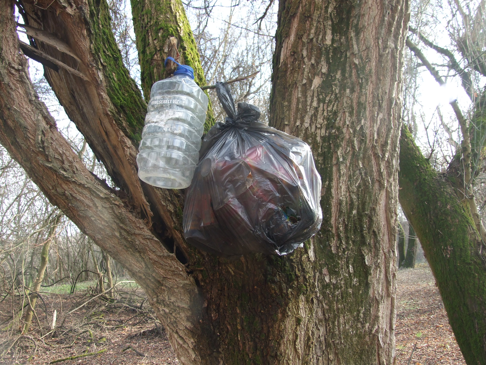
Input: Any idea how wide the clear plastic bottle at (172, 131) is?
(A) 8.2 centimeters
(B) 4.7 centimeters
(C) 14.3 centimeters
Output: C
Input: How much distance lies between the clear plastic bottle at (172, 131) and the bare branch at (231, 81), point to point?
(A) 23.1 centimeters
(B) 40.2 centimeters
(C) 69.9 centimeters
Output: A
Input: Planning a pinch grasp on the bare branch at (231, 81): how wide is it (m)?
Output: 0.008 meters
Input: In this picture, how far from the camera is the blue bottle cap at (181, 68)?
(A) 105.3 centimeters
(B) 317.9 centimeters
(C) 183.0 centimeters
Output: A
